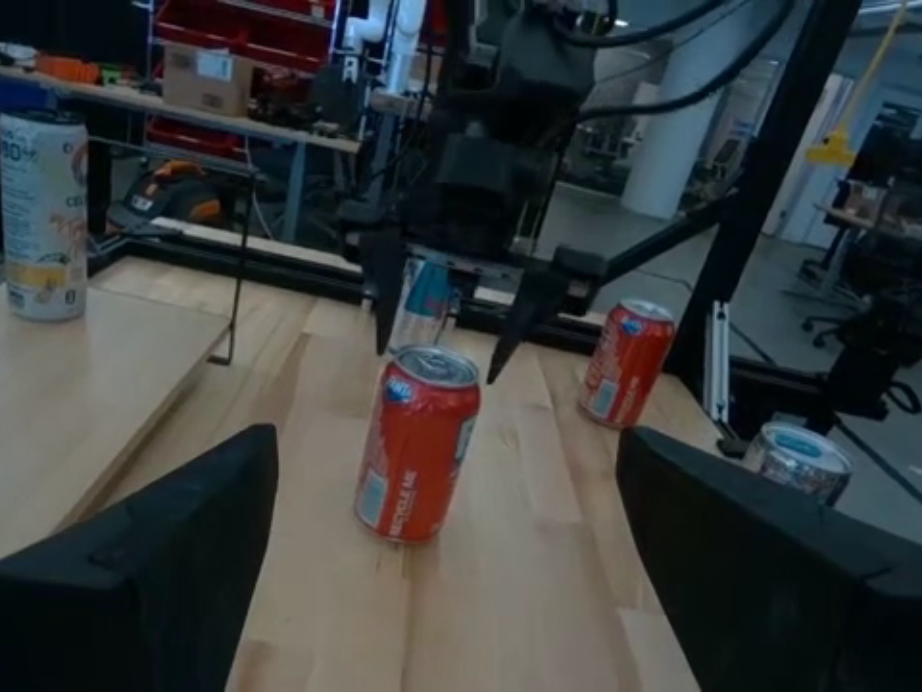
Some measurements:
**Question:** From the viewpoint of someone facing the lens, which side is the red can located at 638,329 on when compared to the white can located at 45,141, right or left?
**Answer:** left

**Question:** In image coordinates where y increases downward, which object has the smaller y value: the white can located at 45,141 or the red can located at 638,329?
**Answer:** the white can

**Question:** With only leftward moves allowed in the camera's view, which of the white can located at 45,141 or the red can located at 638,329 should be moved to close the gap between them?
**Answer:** the red can

